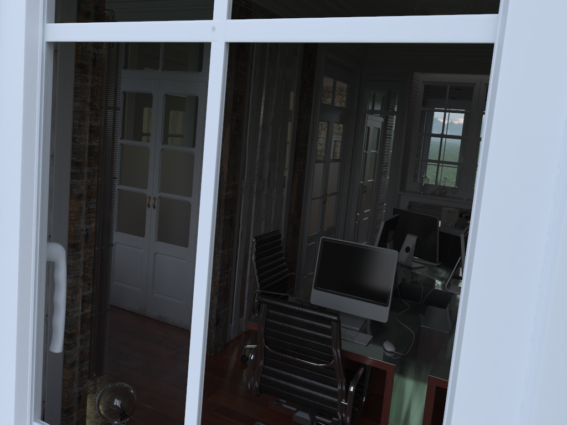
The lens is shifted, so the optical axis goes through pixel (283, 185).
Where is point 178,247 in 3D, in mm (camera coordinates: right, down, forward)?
(-932, 551, 4355)

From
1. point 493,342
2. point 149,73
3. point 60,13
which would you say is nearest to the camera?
point 493,342

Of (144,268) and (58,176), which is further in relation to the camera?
(144,268)

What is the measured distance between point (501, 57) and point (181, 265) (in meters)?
4.20

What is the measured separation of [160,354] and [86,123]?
2086 mm

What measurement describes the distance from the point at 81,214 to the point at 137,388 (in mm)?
1413

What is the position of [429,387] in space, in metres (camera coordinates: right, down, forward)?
(0.71, 0.98, 2.38)

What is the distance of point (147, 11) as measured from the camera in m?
4.35

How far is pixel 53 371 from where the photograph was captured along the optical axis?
2.66 meters

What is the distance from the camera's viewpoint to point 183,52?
13.8ft

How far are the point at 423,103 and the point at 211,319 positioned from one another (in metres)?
3.90

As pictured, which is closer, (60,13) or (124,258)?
(60,13)

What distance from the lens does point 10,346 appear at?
2.18 ft

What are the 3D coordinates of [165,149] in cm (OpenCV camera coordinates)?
(-105, -32, 436)

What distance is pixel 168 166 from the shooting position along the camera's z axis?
4362 mm

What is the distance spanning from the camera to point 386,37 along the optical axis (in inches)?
17.0

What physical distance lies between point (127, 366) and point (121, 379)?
189mm

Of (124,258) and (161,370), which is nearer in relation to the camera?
(161,370)

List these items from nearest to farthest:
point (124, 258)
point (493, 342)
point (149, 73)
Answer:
1. point (493, 342)
2. point (149, 73)
3. point (124, 258)

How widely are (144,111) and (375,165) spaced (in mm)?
4046

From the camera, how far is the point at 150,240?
449 centimetres

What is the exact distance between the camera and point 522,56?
36cm

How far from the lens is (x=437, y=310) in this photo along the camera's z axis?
330cm
